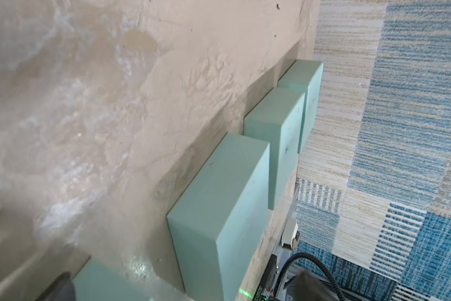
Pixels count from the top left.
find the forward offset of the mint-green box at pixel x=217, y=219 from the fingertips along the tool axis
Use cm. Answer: 6.1
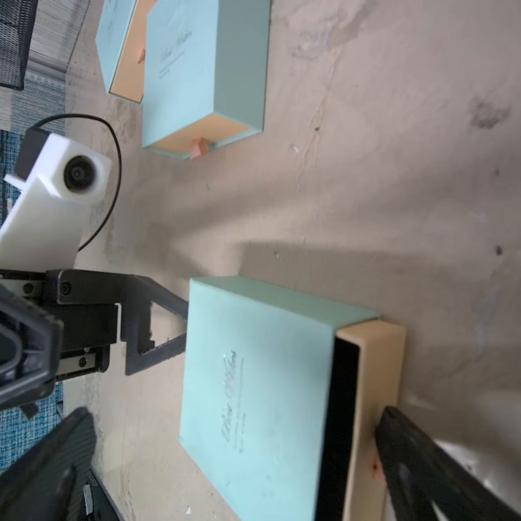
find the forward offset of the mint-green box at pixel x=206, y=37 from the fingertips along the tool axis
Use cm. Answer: 12.6
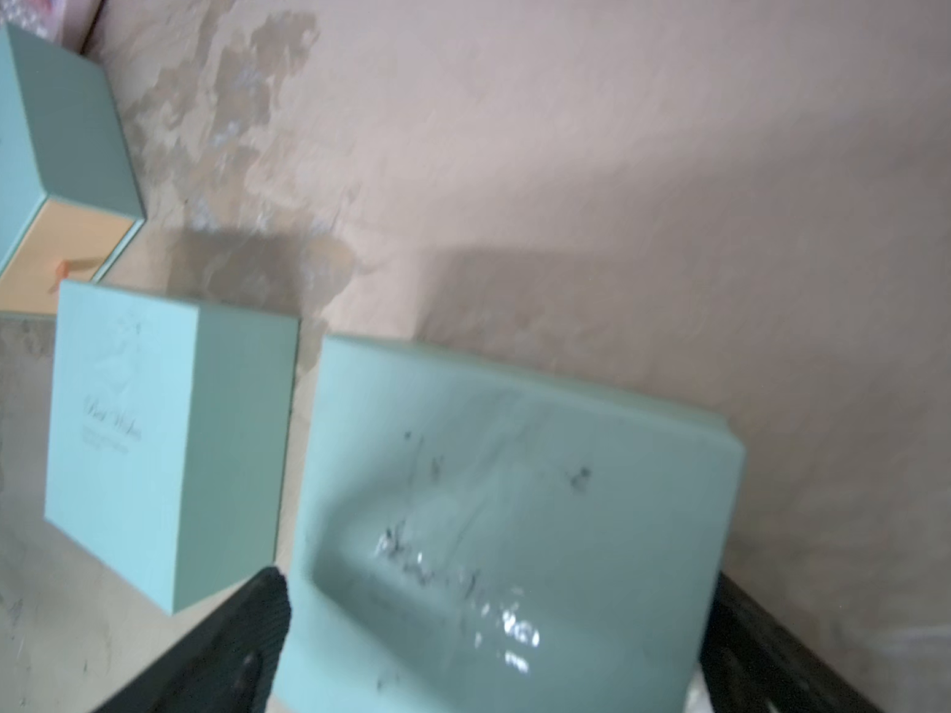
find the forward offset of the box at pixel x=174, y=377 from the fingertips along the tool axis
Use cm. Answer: 5.1
